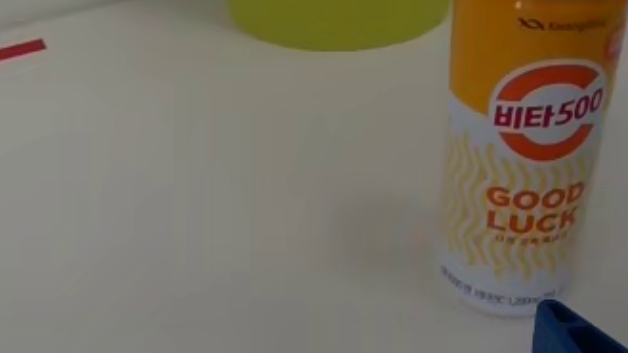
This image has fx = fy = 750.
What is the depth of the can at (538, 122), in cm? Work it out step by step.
Actual size ≈ 4.8 cm
Edges: (449, 108), (600, 133)
Size in the image = √((600 − 449)² + (133 − 108)²) = 153 px
Depth = focal length × actual size ÷ size in the image = 750 × 4.8 ÷ 153 = 23.5 cm
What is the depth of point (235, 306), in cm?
29.3
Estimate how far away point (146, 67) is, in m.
0.476
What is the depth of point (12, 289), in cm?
31.0
